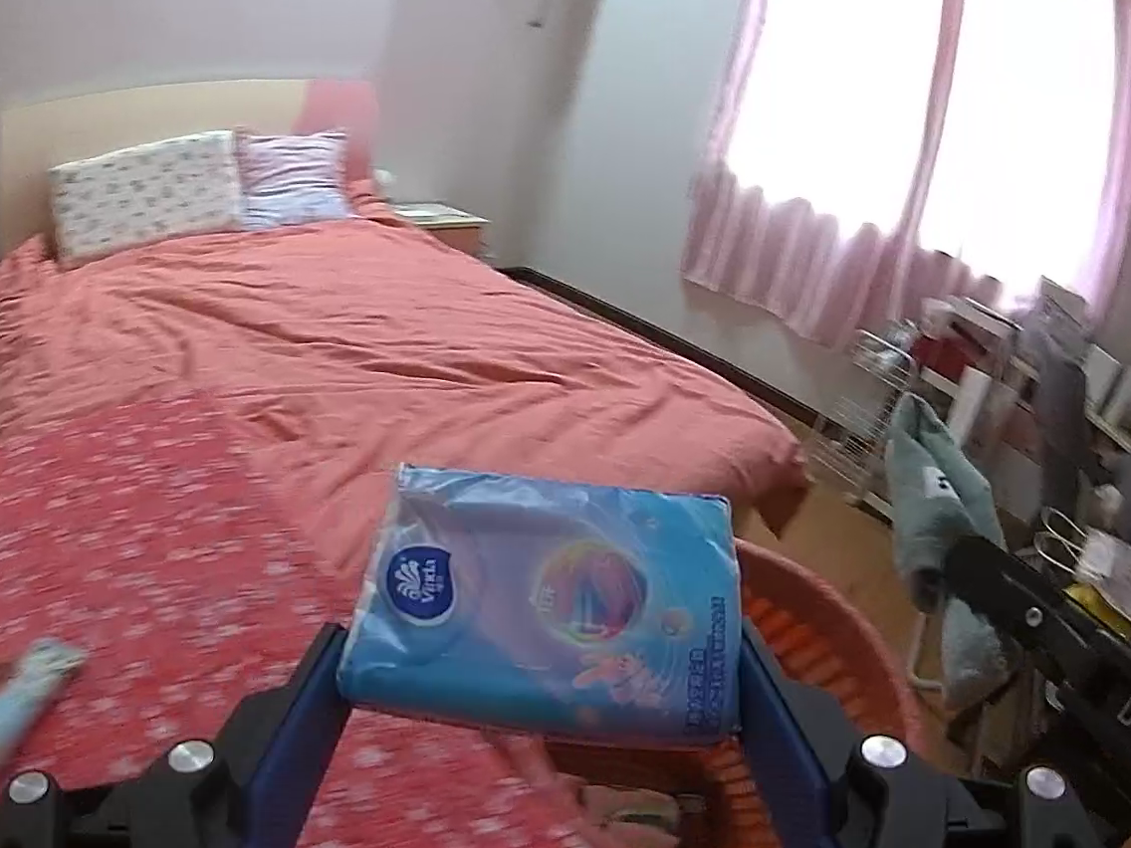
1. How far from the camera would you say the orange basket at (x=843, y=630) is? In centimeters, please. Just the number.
38.3
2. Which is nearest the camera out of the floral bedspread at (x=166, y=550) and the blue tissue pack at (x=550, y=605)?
blue tissue pack
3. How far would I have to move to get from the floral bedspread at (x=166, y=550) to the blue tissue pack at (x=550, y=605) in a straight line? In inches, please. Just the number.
11.9
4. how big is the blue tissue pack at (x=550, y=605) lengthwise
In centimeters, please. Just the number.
6.9
